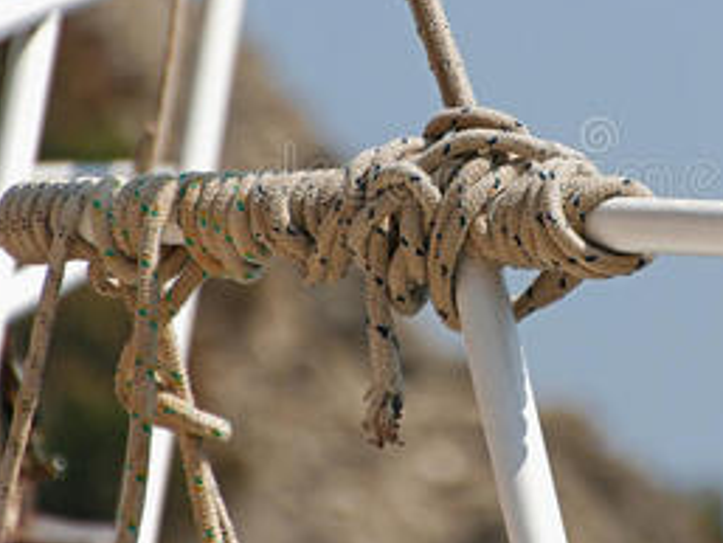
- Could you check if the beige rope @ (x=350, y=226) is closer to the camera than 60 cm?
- No
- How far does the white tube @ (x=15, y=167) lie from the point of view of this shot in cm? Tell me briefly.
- About 144.2 cm.
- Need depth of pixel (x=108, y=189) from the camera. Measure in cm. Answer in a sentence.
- Pixel (x=108, y=189) sits about 106.0 cm away.
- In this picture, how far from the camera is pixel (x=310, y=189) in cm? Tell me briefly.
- Estimated at 102.0 cm.
